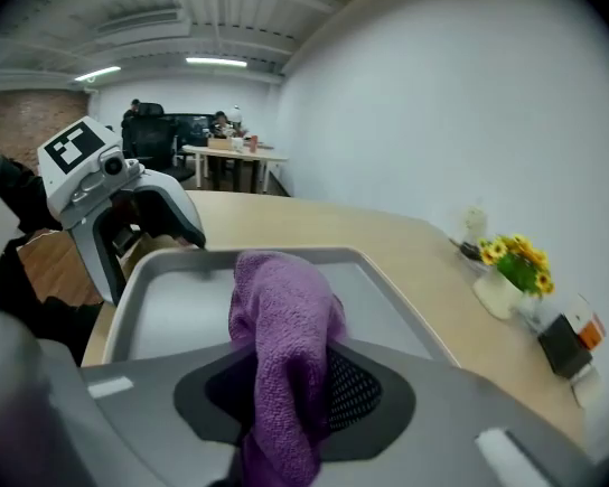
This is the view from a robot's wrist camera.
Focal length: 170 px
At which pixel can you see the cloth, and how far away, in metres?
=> 277,338, 0.062 m
